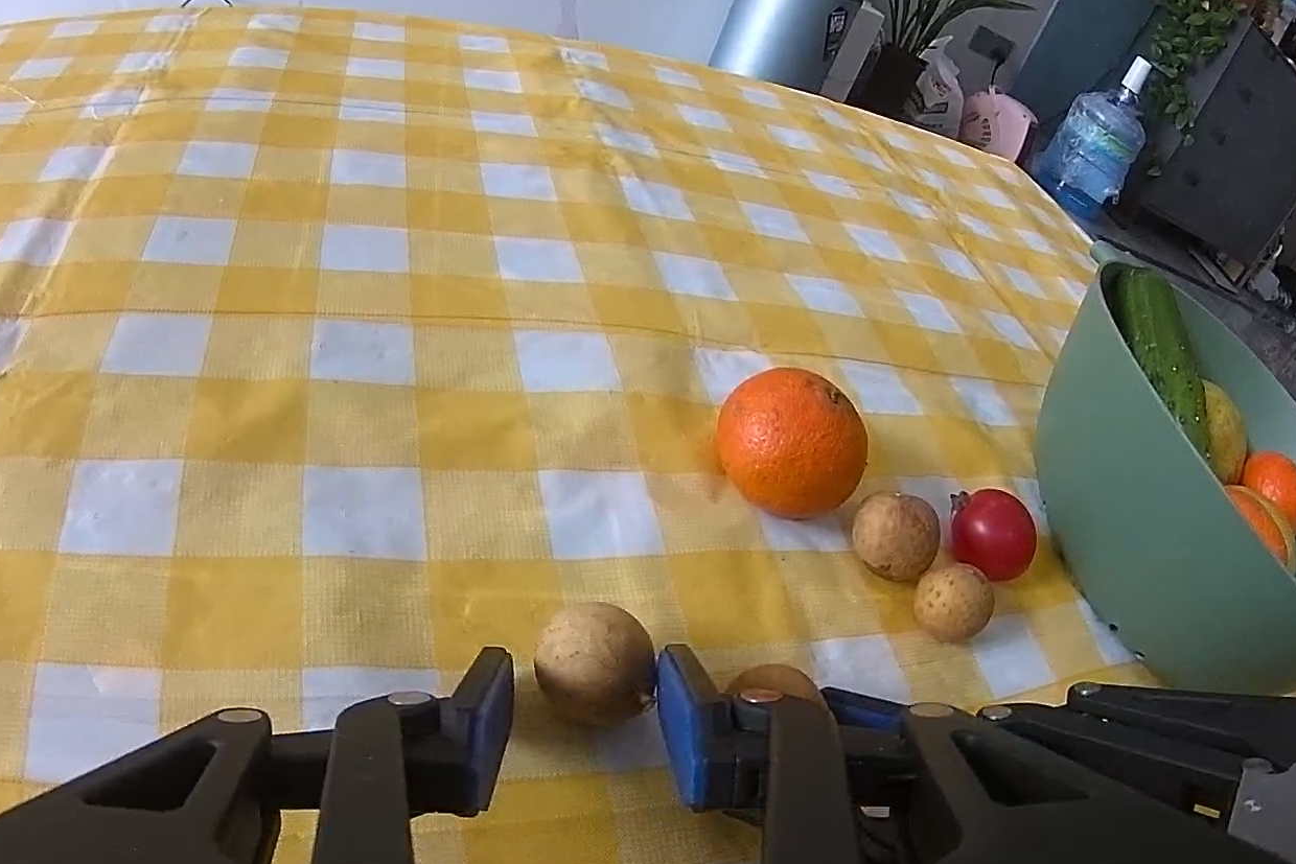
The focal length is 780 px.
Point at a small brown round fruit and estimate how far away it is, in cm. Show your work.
Pixel: (597, 675)
Endpoints: (594, 603), (594, 725)
Apparent span = 725 - 603 = 122 px
Physical span ~ 2.5 cm
Distance from the camera = focal length * physical span / apparent span = 780 * 2.5 / 122 = 16.0 cm
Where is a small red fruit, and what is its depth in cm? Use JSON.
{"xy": [992, 523], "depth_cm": 22.7}
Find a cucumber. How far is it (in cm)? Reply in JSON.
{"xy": [1142, 302], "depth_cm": 25.3}
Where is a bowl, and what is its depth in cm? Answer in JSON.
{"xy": [1160, 553], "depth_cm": 19.7}
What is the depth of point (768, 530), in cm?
22.3
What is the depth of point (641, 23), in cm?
152.3
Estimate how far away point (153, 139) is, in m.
0.268
